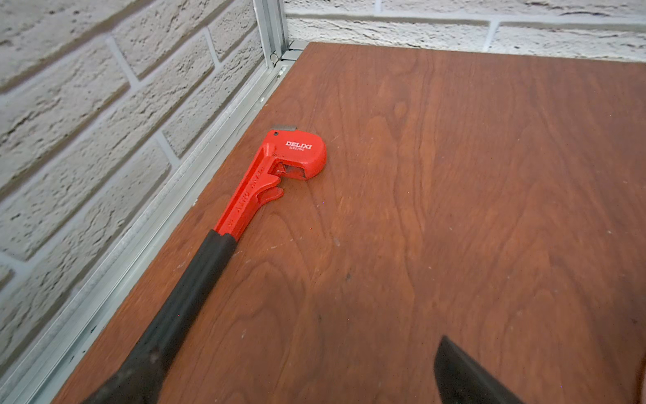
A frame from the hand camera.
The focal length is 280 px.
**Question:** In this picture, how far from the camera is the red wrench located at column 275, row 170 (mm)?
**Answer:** 235 millimeters from the camera.

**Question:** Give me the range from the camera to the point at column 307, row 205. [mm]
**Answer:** Around 226 millimeters.

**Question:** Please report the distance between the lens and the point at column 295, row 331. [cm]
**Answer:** It's roughly 17 centimeters from the lens.

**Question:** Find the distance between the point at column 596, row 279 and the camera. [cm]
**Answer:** It's roughly 18 centimeters from the lens.

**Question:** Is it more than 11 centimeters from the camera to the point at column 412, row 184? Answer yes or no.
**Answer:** yes

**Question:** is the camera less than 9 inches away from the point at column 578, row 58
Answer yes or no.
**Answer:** no

